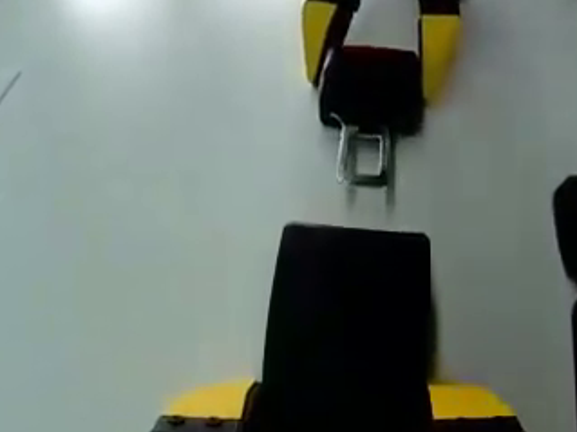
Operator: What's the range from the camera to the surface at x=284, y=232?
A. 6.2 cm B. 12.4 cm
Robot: B
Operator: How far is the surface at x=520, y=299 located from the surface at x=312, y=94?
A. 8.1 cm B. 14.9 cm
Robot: B
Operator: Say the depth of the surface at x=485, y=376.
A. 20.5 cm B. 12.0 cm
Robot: B
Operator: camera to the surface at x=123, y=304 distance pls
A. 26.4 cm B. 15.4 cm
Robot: B
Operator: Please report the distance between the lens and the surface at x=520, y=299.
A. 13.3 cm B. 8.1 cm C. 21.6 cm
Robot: A
